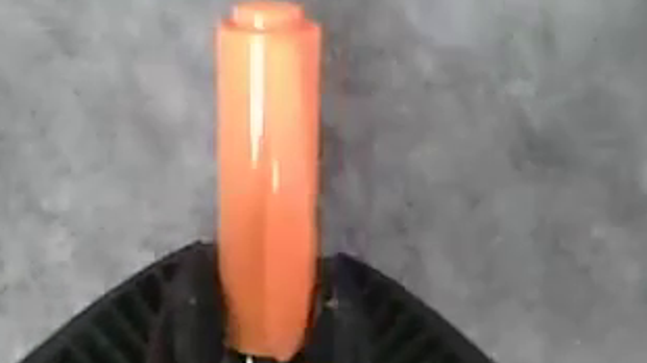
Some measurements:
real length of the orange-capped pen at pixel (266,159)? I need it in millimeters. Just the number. 43
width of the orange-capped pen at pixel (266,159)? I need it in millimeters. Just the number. 12
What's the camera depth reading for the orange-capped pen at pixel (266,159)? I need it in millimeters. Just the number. 107
